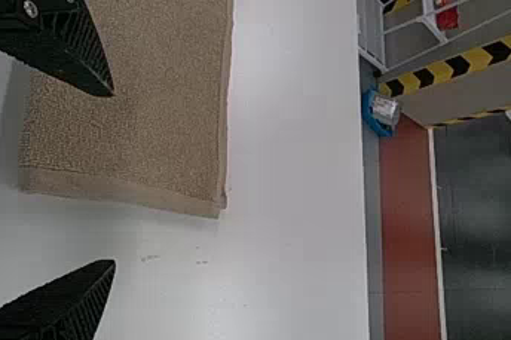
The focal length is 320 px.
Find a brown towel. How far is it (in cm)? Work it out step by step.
Pixel: (131, 147)
Edges: (29, 100), (227, 108)
Span in the image = √((227 - 29)² + (108 - 100)²) = 198 px
True span ≈ 16.4 cm
Distance = focal length × true span / span in the image = 320 × 16.4 / 198 = 26.5 cm
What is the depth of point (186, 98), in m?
0.291
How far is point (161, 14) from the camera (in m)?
0.284
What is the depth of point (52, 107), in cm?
22.0
